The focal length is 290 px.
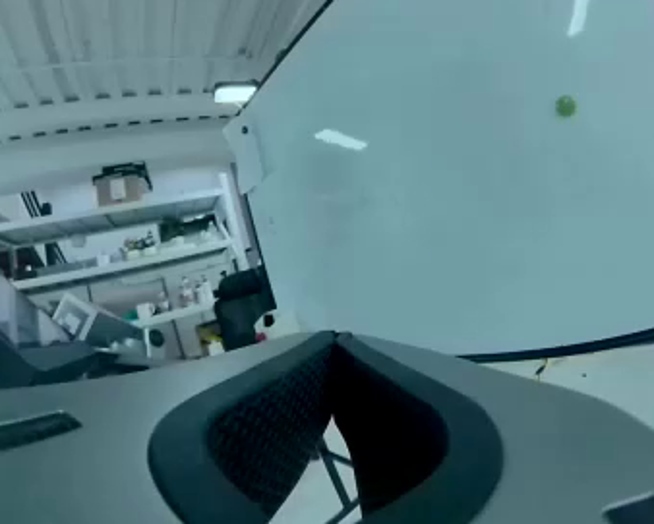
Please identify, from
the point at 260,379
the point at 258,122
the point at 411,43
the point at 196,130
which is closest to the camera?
the point at 260,379

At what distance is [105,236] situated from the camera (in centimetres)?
228.2

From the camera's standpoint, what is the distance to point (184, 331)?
11.014 feet

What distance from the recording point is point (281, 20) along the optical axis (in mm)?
1755

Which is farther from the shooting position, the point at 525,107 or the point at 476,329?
the point at 476,329

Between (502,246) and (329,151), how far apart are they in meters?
0.49

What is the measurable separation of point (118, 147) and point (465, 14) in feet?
10.53

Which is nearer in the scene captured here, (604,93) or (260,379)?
(260,379)

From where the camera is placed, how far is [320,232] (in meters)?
0.85

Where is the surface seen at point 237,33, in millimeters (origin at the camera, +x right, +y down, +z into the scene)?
(-757, -1769, 1796)

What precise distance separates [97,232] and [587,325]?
3.10 metres

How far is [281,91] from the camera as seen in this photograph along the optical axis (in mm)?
818

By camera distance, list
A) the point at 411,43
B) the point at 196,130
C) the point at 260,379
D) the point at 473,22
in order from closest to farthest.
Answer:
the point at 260,379 < the point at 473,22 < the point at 411,43 < the point at 196,130

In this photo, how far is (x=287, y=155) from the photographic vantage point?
87.6 cm

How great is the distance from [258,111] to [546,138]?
0.91 m

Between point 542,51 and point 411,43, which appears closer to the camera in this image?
point 542,51

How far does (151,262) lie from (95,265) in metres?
0.46

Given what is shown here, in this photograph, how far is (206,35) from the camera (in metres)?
1.72

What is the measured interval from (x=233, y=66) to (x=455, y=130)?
98.61 inches

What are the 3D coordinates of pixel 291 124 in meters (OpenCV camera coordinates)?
(-0.116, -0.420, 0.826)

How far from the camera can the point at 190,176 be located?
2.80 meters

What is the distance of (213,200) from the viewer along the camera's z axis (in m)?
2.58

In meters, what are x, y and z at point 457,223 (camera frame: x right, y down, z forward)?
(0.259, -0.068, 0.544)
